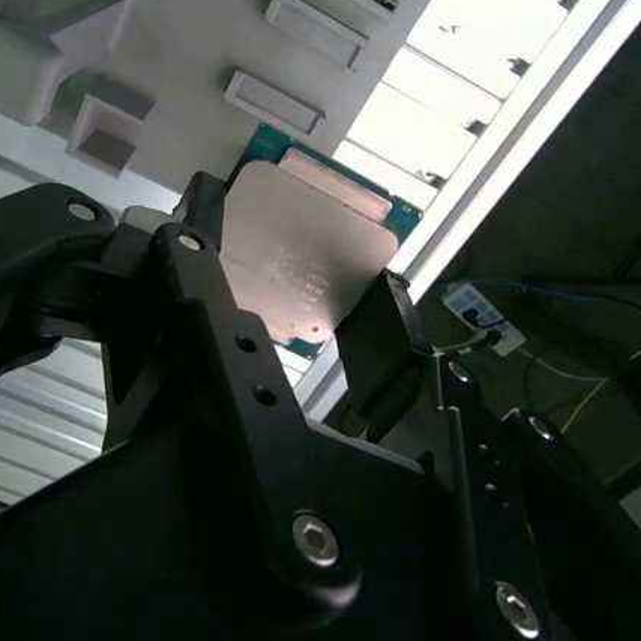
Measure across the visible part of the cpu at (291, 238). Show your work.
Real size ≈ 4.3 cm
Opposite edges: (228, 188), (362, 294)
Apparent size = √((362 - 228)² + (294 - 188)²) = 171 px
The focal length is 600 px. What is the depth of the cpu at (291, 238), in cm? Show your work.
Depth = focal length × real size / apparent size = 600 × 4.3 / 171 = 15.1 cm
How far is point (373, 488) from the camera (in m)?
0.083
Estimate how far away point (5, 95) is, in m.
0.211
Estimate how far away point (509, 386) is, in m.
1.515
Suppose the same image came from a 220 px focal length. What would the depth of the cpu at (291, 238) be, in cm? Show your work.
Depth = focal length × real size / apparent size = 220 × 4.3 / 171 = 5.5 cm
